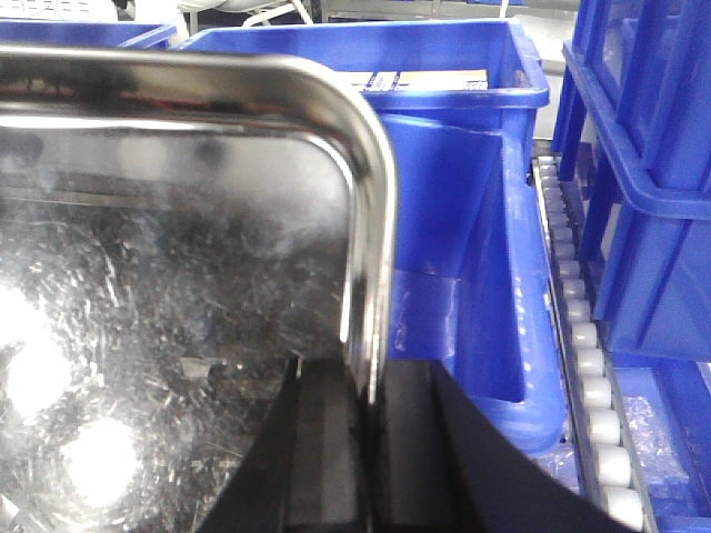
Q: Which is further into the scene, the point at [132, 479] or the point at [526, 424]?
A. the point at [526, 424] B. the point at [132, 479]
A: A
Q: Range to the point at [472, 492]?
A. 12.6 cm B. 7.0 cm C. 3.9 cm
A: B
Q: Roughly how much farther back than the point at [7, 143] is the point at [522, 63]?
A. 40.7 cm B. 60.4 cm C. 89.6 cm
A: A
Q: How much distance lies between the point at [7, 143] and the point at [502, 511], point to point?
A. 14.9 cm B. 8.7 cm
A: A
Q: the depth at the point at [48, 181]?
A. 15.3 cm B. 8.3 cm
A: A
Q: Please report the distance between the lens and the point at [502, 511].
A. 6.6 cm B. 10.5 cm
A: A
